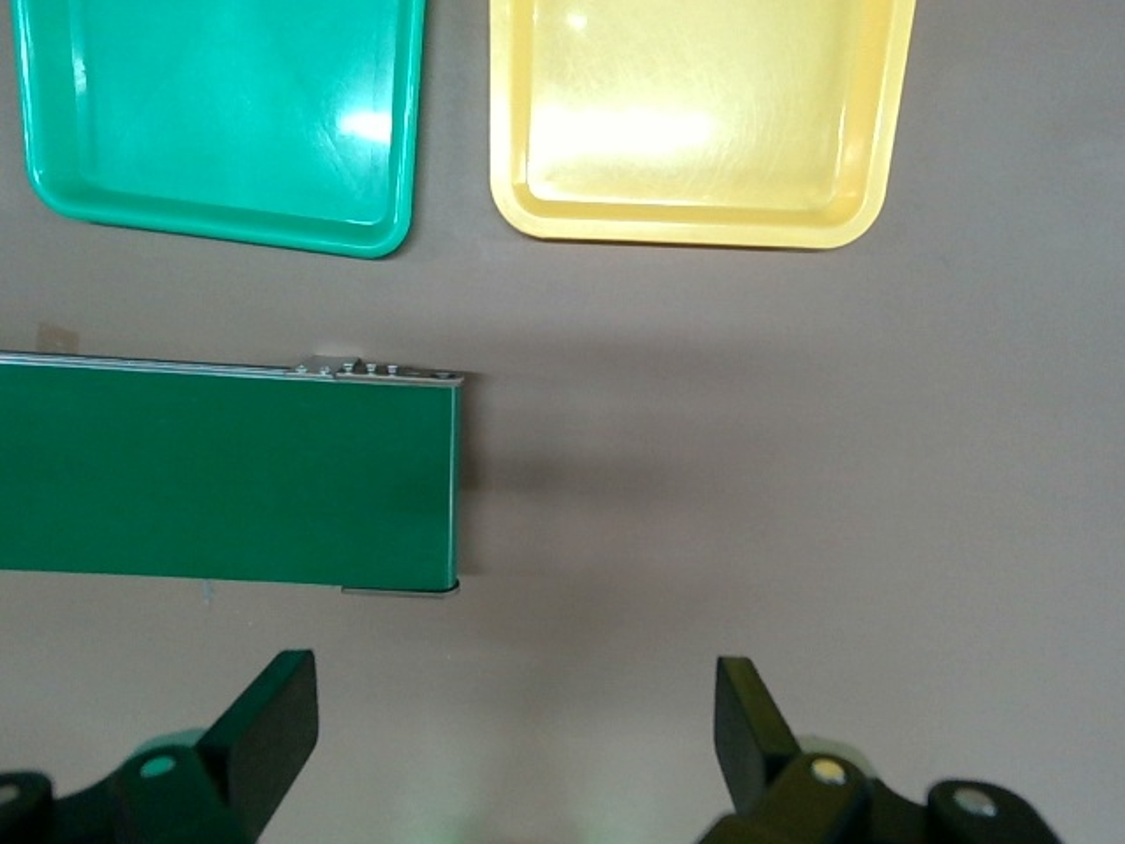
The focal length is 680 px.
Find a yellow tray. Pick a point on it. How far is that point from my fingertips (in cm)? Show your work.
Where the fingertips would meet: pixel (522, 672), depth ≈ 16.4 cm
Yellow tray: pixel (704, 116), depth ≈ 46.3 cm
Ahead = object depth − fingertip depth = 46.3 − 16.4 = 29.9 cm
Right of the fingertips ≈ 10.4 cm
Down from the fingertips ≈ -27.0 cm
Total distance = √(ahead² + right² + down²) = √(29.9² + 10.4² + (-27.0)²) = 41.6 cm
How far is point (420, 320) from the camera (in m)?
0.501
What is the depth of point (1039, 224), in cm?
48.7
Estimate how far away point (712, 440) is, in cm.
52.9
